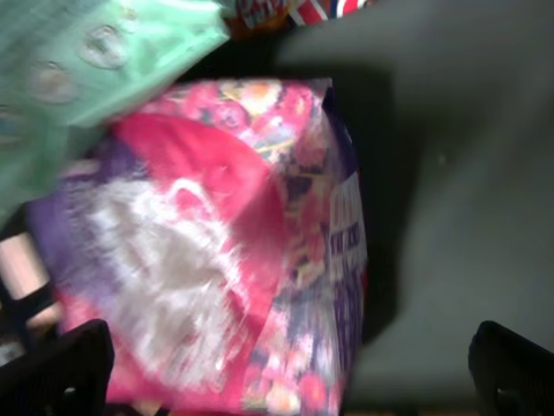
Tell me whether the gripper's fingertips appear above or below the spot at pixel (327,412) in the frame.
above
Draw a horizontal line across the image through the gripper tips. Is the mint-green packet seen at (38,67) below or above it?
above
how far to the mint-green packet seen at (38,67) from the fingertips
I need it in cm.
10.4 centimeters
